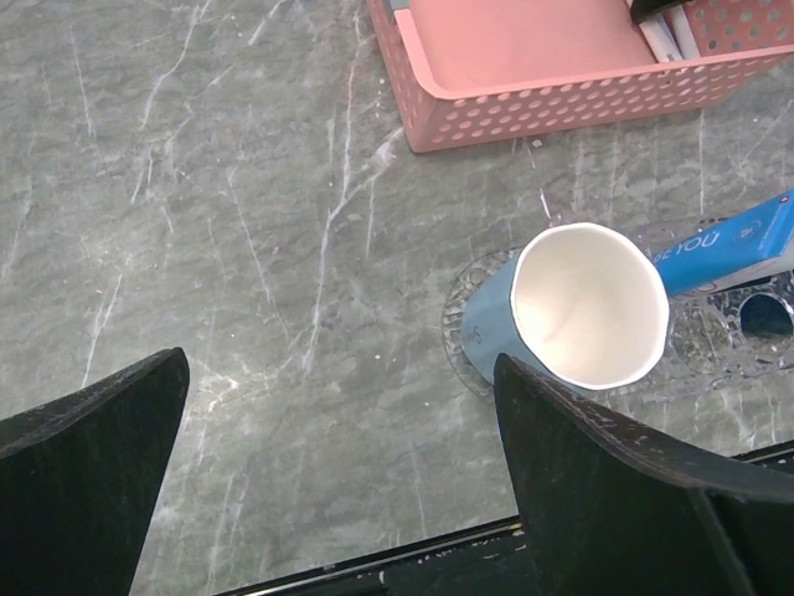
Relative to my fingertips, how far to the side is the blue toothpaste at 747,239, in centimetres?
Looks like 18.5 centimetres right.
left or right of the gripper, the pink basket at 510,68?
From what I can see, right.
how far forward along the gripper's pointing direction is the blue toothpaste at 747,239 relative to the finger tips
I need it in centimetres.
About 10.0 centimetres.
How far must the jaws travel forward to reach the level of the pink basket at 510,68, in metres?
0.330 metres ahead.
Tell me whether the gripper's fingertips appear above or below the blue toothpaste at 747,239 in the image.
The gripper's fingertips appear below the blue toothpaste at 747,239 in the image.
